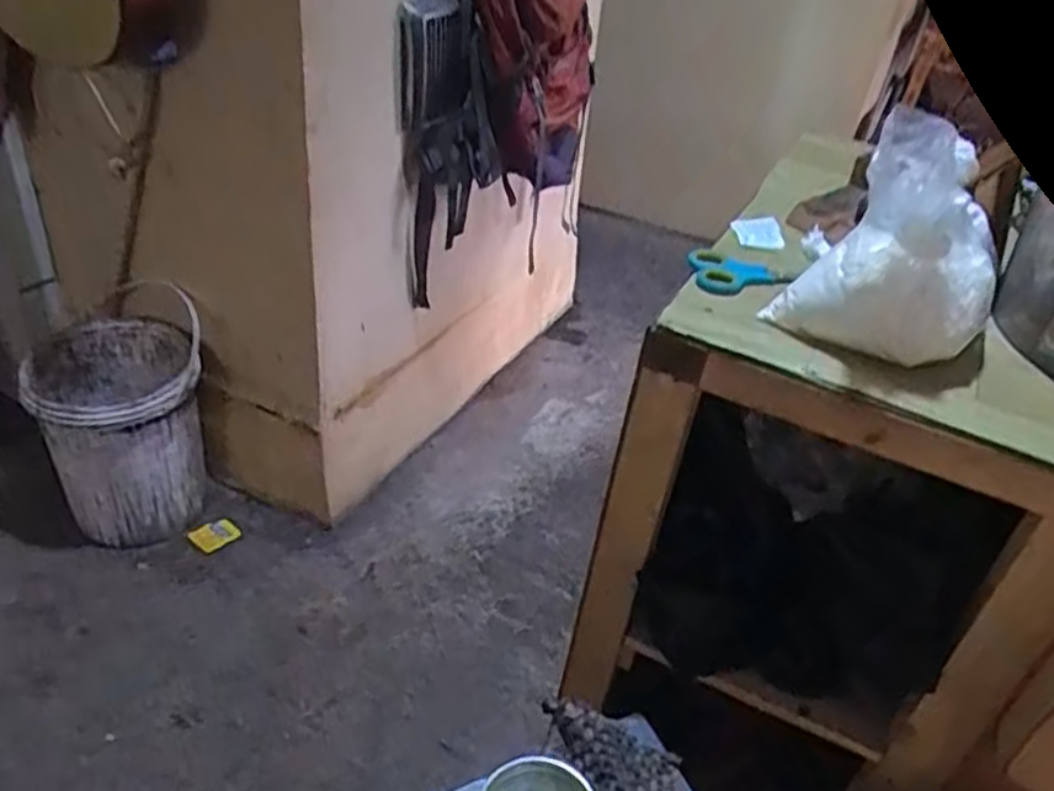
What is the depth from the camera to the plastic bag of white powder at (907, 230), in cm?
60.6
